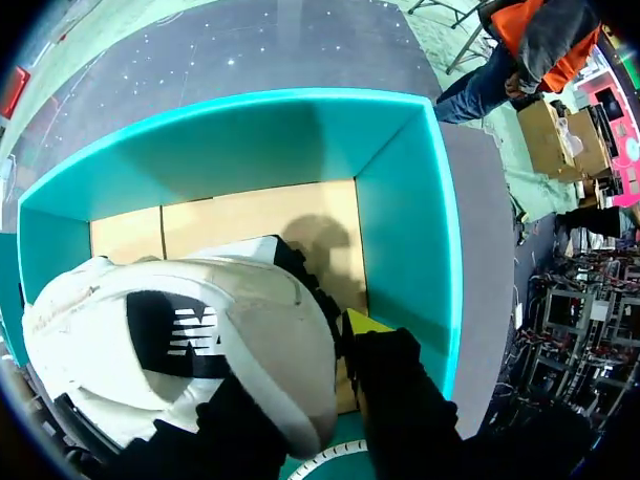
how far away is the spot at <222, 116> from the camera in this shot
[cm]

8.2 cm

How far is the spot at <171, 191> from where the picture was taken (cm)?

15.9 cm

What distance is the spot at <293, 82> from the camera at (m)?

0.991 m

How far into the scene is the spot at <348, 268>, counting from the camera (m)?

0.221 m

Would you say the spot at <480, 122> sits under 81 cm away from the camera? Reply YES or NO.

NO

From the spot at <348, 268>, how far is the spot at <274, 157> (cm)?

13.1 cm

